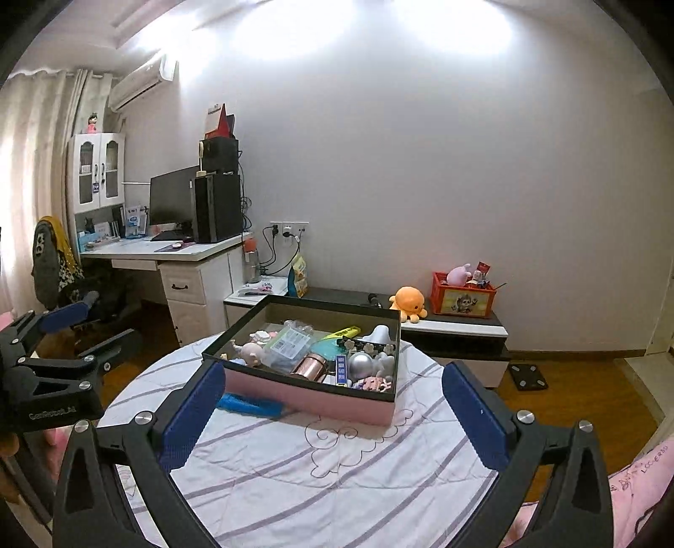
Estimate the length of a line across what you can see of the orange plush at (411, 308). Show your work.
True size ≈ 18.8 cm
Opposite edges: (396, 290), (421, 319)
Size in pixels = √((421 − 396)² + (319 − 290)²) = 38 px
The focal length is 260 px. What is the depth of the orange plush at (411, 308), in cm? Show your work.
Distance = focal length × true size / size in pixels = 260 × 18.8 / 38 = 128.6 cm
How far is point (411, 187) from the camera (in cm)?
126.4
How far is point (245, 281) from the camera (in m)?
1.501
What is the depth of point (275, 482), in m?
0.217
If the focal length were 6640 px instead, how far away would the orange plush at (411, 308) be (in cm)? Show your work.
Distance = focal length × true size / size in pixels = 6640 × 18.8 / 38 = 3285.1 cm
